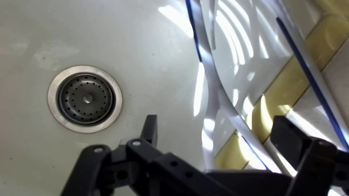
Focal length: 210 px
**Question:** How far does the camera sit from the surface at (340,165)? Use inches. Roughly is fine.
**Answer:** The camera is 4 in from the surface at (340,165).

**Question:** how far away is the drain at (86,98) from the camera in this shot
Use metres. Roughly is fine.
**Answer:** Roughly 0.34 m.

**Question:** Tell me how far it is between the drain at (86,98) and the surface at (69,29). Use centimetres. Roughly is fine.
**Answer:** Just about 11 cm.

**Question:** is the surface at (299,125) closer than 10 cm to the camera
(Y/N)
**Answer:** N.

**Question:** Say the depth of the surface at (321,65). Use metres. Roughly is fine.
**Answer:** I'd estimate 0.19 m.

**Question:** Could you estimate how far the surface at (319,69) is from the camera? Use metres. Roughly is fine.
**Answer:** It's about 0.19 m away.

